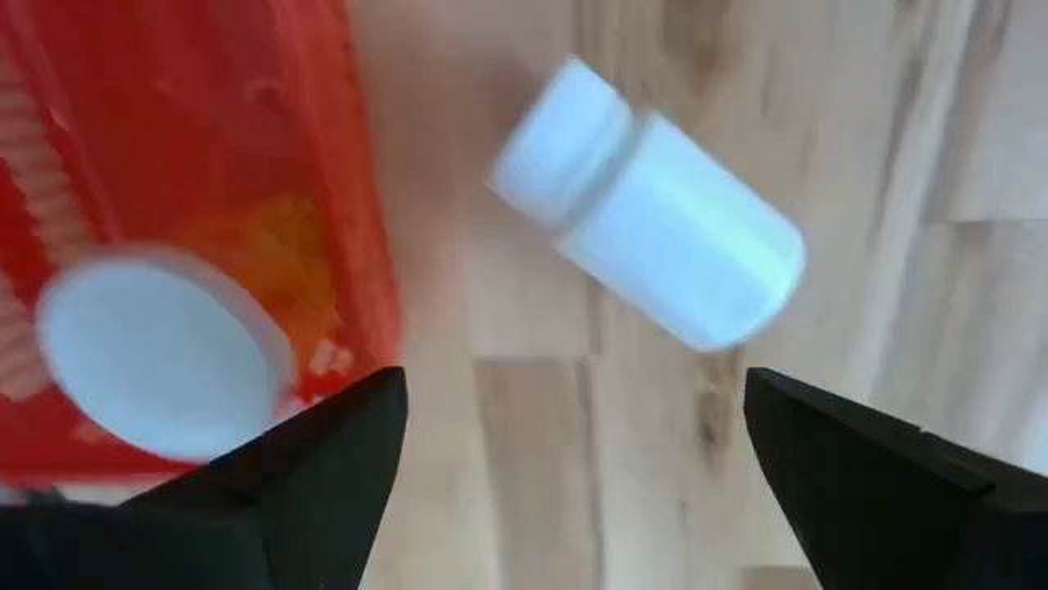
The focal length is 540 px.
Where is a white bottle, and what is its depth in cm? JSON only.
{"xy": [642, 207], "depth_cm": 11.7}
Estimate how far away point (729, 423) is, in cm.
18.5
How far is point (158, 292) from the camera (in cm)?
9.8
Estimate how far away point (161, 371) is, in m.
0.104
